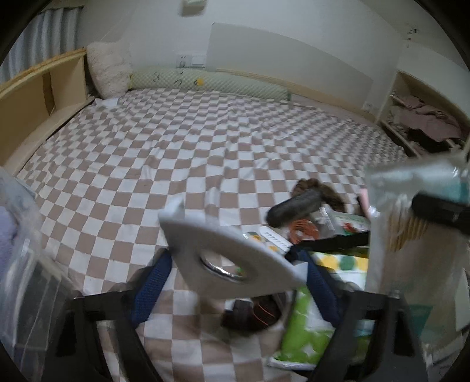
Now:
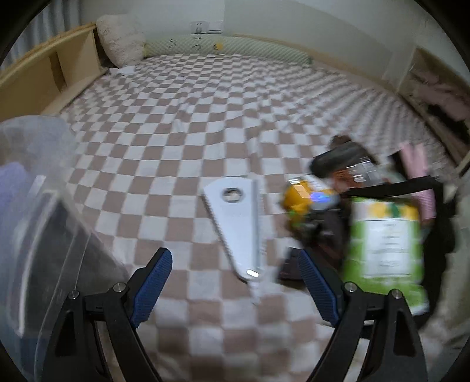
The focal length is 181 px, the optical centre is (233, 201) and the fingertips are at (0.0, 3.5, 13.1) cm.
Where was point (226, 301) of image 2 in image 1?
[176, 340]
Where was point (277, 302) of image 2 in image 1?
[222, 346]
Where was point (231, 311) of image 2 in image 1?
[180, 350]
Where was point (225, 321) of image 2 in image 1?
[175, 358]
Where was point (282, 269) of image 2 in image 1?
[225, 319]
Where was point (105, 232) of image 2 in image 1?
[78, 270]
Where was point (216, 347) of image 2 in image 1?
[168, 378]
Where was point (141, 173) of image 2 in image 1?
[110, 218]
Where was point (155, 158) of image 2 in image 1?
[123, 205]
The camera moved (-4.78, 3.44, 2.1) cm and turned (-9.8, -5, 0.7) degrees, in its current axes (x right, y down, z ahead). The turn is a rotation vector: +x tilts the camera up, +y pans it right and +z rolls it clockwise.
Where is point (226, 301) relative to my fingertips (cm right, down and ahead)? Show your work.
In image 1: (176, 340)
Lens distortion: too large to triangulate
Depth ~ 19.0 cm
Right of the camera ~ -0.8 cm
Down from the camera ~ 11.8 cm
From the fingertips = (right, down, depth) - fingertips = (-0.8, 11.8, 19.0) - (0.0, 3.5, 13.1) = (-0.8, 8.3, 5.9) cm
Between the fingers? no
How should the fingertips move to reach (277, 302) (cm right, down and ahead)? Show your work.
In image 1: (222, 346)
Lens distortion: too large to triangulate
Depth ~ 19.0 cm
Right of the camera ~ 5.3 cm
Down from the camera ~ 12.3 cm
From the fingertips = (right, down, depth) - fingertips = (5.3, 12.3, 19.0) - (0.0, 3.5, 13.1) = (5.3, 8.8, 5.9) cm
Between the fingers? no
